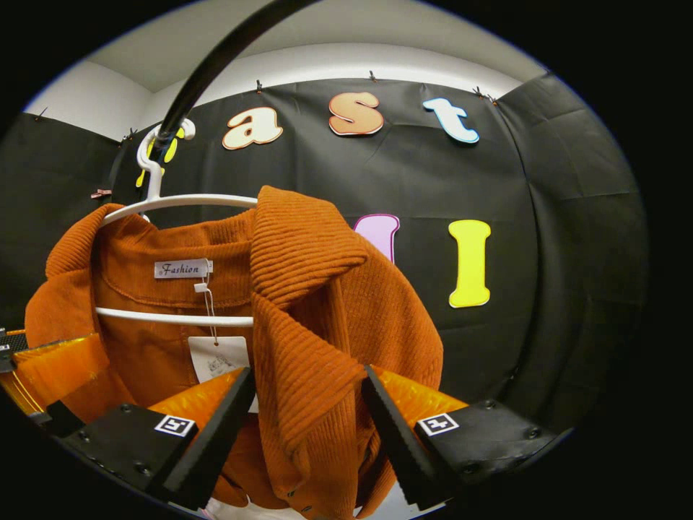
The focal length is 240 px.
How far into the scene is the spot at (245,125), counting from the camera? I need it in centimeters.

It's 65.3 cm away.

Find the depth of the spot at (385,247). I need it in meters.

Roughly 0.606 m.

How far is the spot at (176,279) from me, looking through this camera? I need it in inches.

About 5.6 in.

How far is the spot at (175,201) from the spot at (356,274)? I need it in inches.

They're about 5.4 in apart.

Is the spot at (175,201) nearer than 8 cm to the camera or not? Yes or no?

no

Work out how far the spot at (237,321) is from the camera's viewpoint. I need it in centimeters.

14.3 cm.

